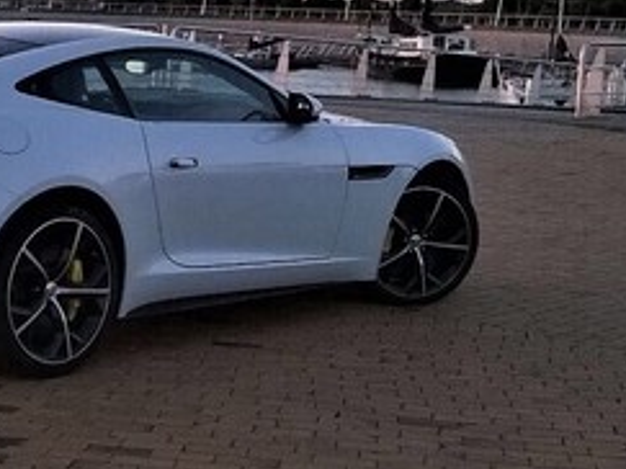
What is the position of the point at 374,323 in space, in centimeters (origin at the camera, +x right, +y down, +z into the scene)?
(32, 47, 736)

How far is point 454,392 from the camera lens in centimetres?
608

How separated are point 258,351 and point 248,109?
1210mm

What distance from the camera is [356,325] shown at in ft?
23.9

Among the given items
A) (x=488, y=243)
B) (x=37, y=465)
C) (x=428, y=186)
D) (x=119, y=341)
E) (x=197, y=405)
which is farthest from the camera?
(x=488, y=243)

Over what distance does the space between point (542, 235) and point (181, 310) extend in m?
4.67

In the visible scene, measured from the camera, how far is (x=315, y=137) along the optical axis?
7.08m

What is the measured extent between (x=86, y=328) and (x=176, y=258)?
0.60 m

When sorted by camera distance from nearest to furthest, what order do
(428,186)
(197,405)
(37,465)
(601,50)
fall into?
1. (37,465)
2. (197,405)
3. (428,186)
4. (601,50)

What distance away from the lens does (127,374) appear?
6.02 m

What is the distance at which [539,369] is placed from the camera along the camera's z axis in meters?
6.56

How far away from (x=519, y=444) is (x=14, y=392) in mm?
2024

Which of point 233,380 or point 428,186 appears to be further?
point 428,186

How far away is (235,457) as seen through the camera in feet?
16.4

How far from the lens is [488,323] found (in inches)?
295

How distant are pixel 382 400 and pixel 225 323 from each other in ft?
4.88

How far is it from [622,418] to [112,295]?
7.20 feet

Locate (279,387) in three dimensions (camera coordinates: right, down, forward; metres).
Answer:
(-0.15, 0.67, 5.98)

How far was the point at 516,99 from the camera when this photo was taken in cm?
3568

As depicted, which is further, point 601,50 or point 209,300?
point 601,50

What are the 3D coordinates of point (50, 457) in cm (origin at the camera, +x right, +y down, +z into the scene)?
(-94, 80, 483)

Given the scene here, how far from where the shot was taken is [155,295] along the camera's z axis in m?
6.22

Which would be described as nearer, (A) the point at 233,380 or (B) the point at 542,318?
(A) the point at 233,380
